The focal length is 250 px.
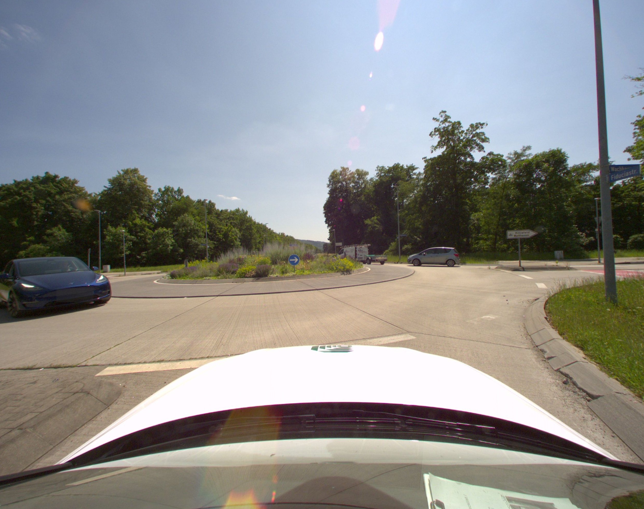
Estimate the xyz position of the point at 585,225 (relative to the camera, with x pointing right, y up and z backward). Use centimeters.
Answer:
(4502, 492, -4147)

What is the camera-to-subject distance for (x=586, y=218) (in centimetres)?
3695

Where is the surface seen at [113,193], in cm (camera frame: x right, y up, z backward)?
(-3897, 1128, -4777)

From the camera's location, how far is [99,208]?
44.4 m

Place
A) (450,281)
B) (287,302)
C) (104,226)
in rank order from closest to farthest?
(287,302) → (450,281) → (104,226)

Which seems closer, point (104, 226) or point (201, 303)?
point (201, 303)

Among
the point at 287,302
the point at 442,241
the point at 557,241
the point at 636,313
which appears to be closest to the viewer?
the point at 636,313

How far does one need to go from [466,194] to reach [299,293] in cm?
3397

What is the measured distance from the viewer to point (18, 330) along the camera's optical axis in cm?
568

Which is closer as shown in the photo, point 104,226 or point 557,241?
point 557,241

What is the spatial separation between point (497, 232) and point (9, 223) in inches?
2842

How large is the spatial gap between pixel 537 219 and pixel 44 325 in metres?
37.9

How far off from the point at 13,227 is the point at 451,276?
203ft

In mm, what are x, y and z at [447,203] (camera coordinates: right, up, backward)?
(16928, 6785, -33100)

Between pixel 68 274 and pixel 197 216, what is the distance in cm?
5409

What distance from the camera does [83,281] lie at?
25.7ft

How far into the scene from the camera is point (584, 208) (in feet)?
137

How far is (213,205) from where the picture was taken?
66.1m

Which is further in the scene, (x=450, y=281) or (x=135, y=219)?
(x=135, y=219)

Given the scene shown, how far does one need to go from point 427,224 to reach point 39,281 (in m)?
40.0

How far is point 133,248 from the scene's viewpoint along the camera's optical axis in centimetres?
4283

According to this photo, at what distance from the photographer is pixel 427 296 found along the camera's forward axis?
7.57m

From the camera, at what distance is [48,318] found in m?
6.67
